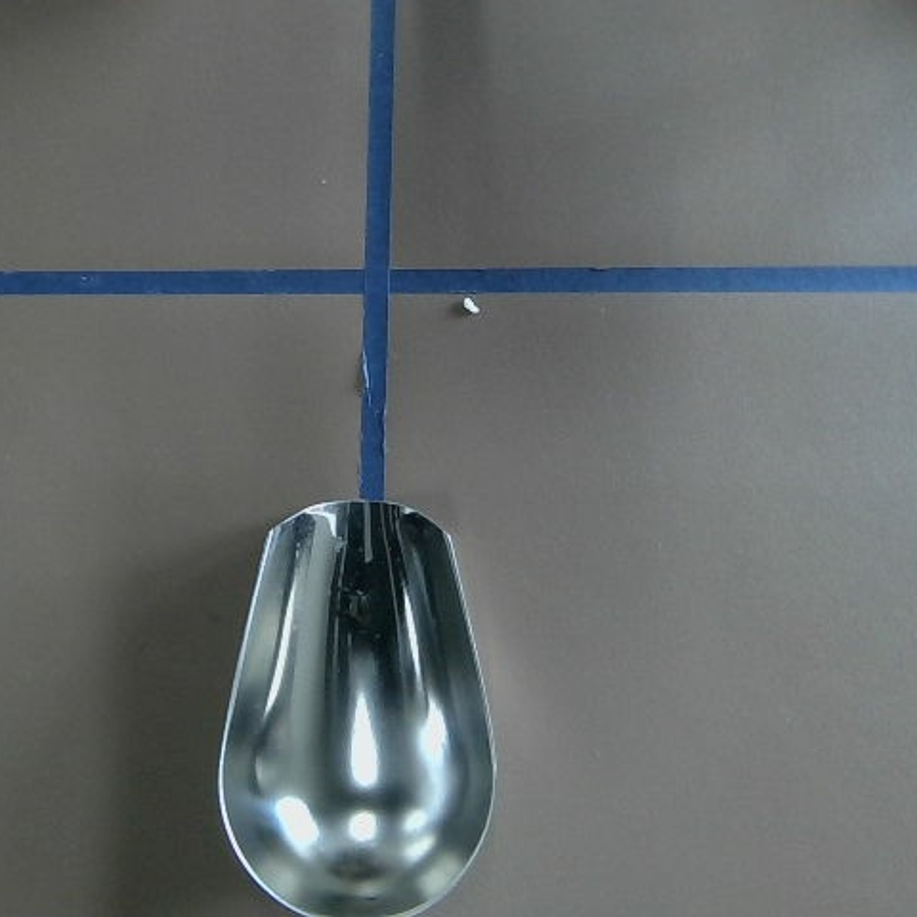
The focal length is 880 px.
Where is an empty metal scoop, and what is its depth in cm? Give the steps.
Pixel: (356, 717)
Endpoints: (230, 708), (486, 708)
Size in the image = 486 - 230 = 256 px
Actual size ≈ 9.4 cm
Depth = focal length × actual size / size in the image = 880 × 9.4 / 256 = 32.3 cm
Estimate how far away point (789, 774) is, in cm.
33.6
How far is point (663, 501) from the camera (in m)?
0.346
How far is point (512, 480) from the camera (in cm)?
35.1
